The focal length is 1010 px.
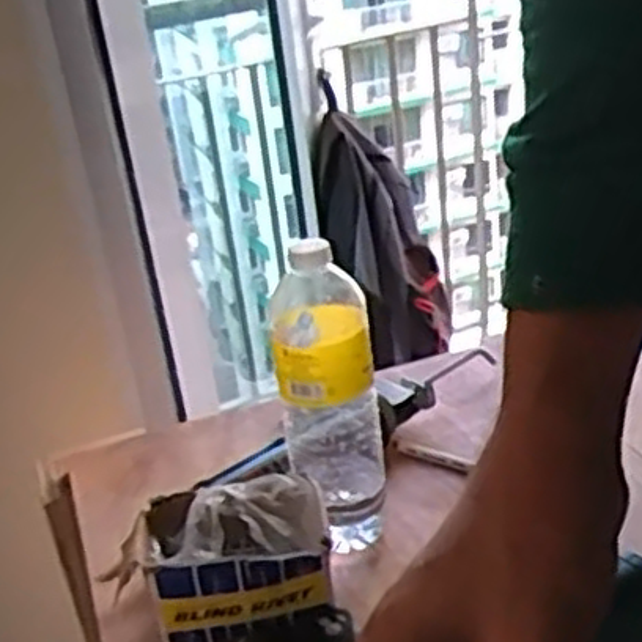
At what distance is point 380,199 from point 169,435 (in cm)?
80.4

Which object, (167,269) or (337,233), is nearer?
(167,269)

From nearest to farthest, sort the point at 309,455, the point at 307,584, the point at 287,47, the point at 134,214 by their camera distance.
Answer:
the point at 307,584, the point at 309,455, the point at 134,214, the point at 287,47

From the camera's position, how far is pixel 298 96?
1.682 meters

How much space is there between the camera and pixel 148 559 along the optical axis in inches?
28.19

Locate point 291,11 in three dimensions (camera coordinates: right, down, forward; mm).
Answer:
(-46, -488, 1644)

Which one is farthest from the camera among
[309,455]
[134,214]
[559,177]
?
[134,214]

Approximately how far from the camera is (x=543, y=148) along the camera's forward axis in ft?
1.129

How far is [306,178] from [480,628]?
1.408 metres

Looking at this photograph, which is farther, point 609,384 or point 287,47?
point 287,47

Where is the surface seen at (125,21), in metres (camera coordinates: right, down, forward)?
(-0.238, -0.361, 1.258)

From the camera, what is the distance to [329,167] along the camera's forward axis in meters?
1.699

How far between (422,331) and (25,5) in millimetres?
933

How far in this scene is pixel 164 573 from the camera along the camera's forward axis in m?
0.701

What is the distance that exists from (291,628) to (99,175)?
2.216 ft

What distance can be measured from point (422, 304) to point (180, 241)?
0.554 meters

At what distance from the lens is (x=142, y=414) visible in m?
1.350

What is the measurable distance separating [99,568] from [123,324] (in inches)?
21.77

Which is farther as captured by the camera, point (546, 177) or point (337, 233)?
point (337, 233)

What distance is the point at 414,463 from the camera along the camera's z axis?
0.923 m

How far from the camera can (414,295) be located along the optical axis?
1775mm

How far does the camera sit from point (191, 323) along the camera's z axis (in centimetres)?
141.7

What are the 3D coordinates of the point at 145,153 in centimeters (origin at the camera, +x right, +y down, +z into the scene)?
(-22.2, -21.0, 129.8)
